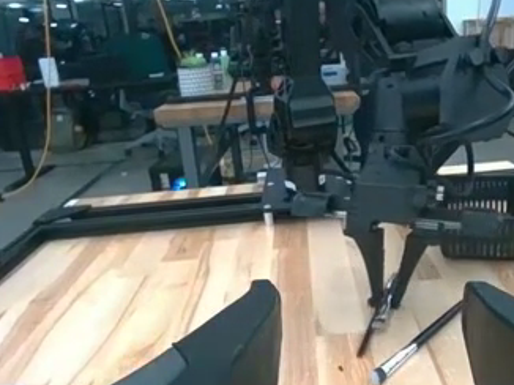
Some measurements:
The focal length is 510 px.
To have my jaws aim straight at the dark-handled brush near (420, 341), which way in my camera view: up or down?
Down.
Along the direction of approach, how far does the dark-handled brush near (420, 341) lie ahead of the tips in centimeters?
25.7 cm.
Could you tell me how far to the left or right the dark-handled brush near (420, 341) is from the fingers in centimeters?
Right by 5.8 cm.
